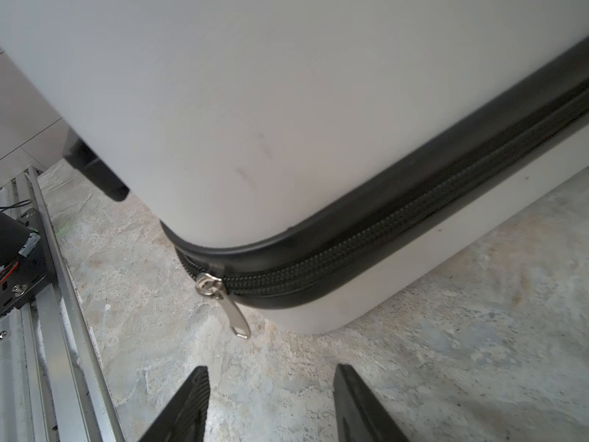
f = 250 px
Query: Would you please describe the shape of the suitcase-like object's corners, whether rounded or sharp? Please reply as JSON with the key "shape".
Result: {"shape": "rounded"}
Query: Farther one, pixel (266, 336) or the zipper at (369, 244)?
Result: I'd go with pixel (266, 336).
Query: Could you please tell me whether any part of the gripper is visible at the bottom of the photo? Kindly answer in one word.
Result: Yes
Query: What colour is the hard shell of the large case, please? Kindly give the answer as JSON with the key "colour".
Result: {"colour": "white"}
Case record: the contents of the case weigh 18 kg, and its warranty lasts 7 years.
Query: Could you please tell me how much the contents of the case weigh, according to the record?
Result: 18 kg
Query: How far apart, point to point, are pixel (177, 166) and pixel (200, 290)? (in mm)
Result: My estimate is 58 millimetres.
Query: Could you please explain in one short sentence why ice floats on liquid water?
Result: Ice floats because it is less dense than liquid water.
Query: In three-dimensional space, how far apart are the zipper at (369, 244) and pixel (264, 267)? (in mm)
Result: It's about 40 millimetres.
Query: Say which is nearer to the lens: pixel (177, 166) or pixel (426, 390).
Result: Pixel (177, 166), I think.
